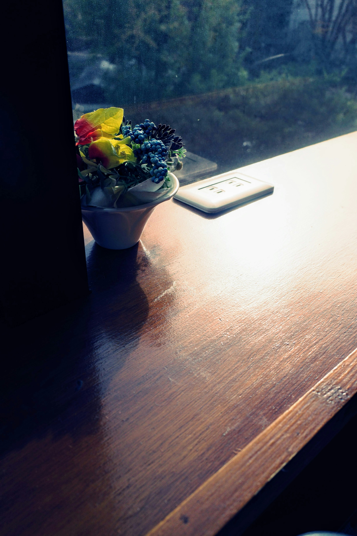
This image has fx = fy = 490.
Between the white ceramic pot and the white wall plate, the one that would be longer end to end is the white wall plate.
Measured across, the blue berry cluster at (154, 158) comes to three centimetres.
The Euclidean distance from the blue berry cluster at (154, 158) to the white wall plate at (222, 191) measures twenty centimetres.
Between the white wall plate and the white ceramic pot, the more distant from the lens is the white wall plate.
